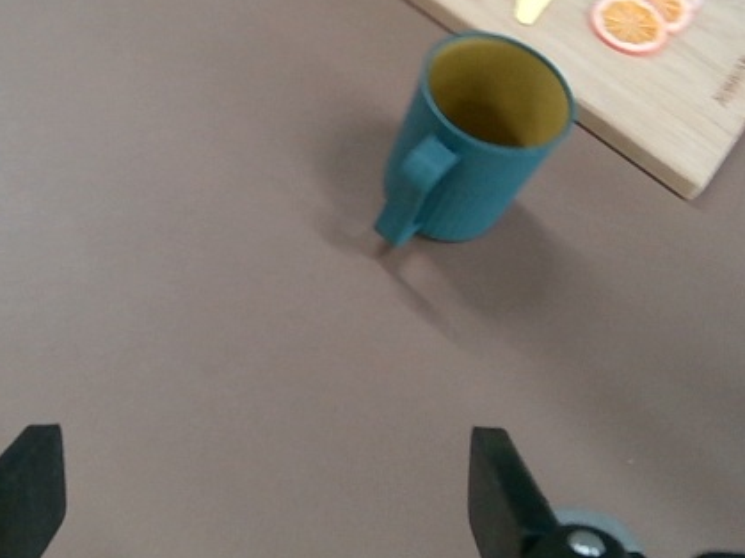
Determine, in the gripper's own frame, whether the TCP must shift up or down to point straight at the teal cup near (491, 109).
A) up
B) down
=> A
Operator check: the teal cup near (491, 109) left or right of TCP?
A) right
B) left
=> A
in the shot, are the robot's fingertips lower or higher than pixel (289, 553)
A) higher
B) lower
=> A
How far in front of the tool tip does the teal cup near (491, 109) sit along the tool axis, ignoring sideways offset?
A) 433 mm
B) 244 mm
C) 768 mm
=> B
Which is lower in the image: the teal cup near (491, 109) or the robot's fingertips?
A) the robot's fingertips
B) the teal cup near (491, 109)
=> A
